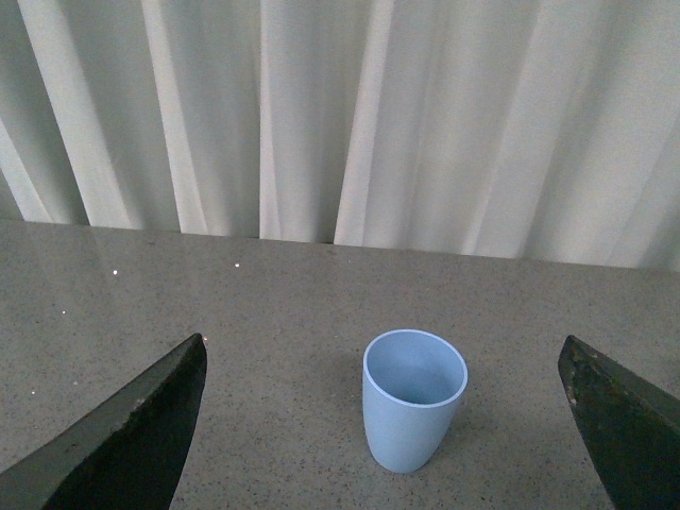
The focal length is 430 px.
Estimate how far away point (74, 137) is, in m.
0.59
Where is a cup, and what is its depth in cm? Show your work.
Pixel: (414, 371)
Opposite edges: (415, 329), (415, 470)
Apparent size = 470 - 329 = 141 px
Actual size: about 11.4 cm
Depth = focal length * actual size / apparent size = 430 * 11.4 / 141 = 34.8 cm
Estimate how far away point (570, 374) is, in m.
0.10
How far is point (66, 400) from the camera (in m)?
0.40
